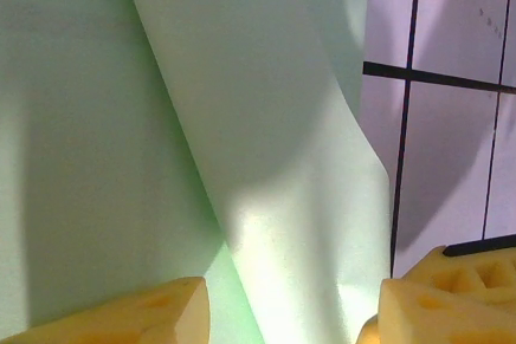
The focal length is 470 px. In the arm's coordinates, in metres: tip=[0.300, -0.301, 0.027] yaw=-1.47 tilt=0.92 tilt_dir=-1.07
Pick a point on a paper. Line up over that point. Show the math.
Paper: pixel (69, 199)
Spot straight below the gripper: (234, 277)
Gap right in the picture ≈ -0.034 m
Gap up in the picture ≈ 0.026 m
Picture right, in the arm's axes = (cos(yaw), sin(yaw)) = (cos(-1.47), sin(-1.47)) = (0.101, -0.995)
Picture up, in the arm's axes = (-sin(yaw), cos(yaw)) = (0.995, 0.101)
Move = gap right × picture right + gap up × picture up = -0.034 × (0.101, -0.995) + 0.026 × (0.995, 0.101) = (0.022, 0.036) m
New position = tip + move = (0.300, -0.301) + (0.022, 0.036) = (0.322, -0.265) m
Distance to move = √(0.022² + 0.036²) = 0.042 m
Already lined up (within 0.02 m)? 0.042 ≥ 0.02, so no
